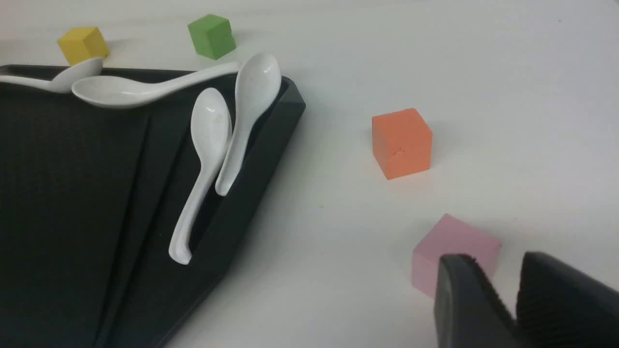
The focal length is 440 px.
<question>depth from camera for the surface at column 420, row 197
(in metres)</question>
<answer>Close to 0.303 m.</answer>
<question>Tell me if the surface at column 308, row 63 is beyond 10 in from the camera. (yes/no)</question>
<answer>Yes</answer>
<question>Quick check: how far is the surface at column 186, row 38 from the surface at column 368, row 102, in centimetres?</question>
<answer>It's about 27.8 cm.</answer>
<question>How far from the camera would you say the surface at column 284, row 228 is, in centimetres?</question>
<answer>About 29.9 cm from the camera.</answer>
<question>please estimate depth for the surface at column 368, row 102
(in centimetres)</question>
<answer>It's 39.5 cm away.</answer>
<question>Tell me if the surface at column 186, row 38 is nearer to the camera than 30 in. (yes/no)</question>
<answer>Yes</answer>
